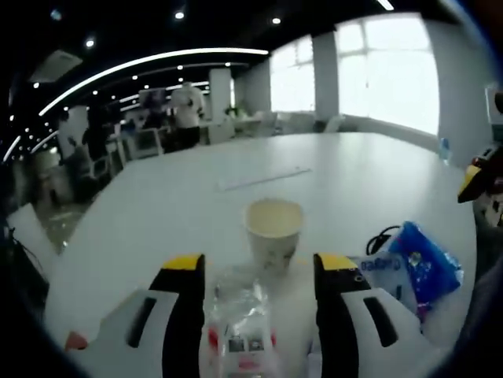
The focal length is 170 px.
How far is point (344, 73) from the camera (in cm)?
207.7
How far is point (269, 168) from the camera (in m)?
0.532
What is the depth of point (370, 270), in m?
0.145
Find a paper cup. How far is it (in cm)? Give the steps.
Position in the image: (273, 220)
Endpoints: (261, 266), (279, 199)
Apparent size = sqrt((279 - 261)**2 + (266 - 199)**2) = 69 px
Real size ~ 8.4 cm
Depth = focal length * real size / apparent size = 170 * 8.4 / 69 = 20.7 cm
